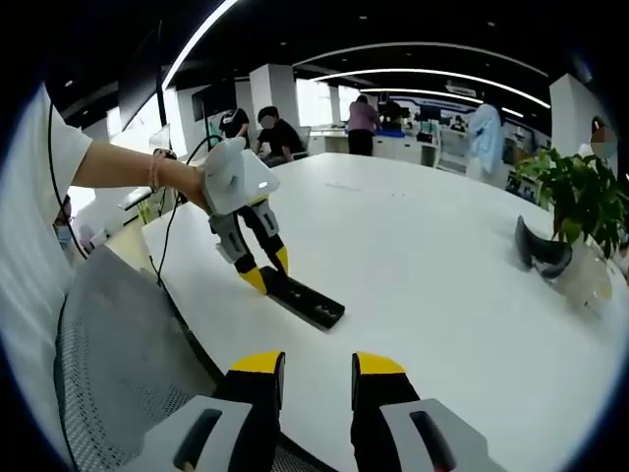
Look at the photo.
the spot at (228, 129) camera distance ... 191.8 centimeters
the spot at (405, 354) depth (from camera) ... 20.1 centimeters
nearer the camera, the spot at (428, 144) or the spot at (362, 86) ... The spot at (428, 144)
